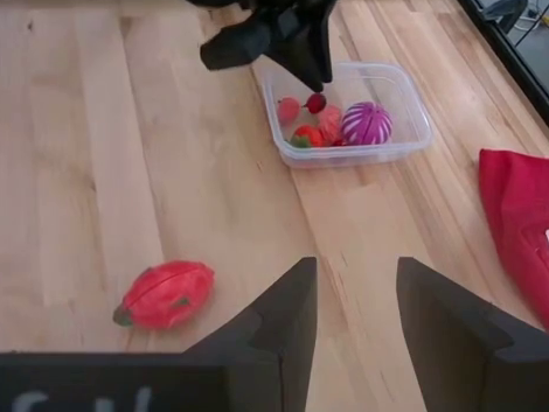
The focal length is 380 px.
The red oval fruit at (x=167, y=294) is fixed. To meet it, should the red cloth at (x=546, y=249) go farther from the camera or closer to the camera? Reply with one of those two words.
closer
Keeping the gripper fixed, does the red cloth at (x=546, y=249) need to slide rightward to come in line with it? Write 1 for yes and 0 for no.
0
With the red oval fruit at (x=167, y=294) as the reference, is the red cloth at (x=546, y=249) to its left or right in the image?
right
